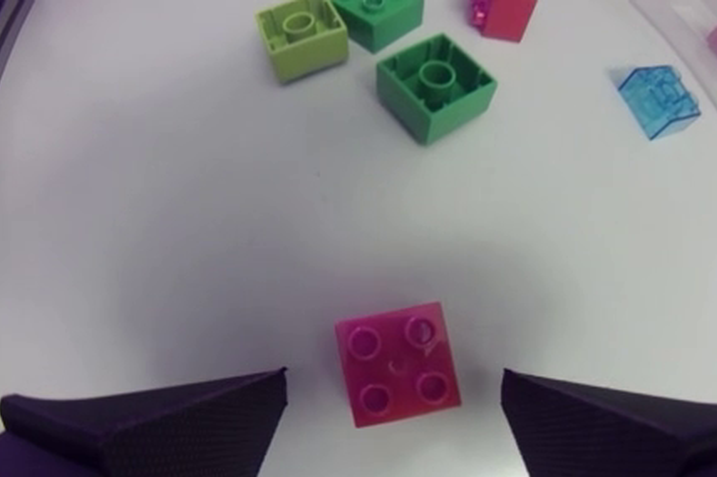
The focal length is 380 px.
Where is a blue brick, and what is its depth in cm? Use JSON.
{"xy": [660, 97], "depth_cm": 13.0}
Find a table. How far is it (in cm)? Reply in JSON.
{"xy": [682, 266], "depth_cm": 13.6}
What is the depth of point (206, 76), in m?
0.143
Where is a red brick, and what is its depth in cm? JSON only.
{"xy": [399, 364], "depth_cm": 10.7}
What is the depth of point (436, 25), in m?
0.151
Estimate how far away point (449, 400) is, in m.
0.105
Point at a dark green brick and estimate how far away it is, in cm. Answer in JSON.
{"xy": [436, 84], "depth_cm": 13.0}
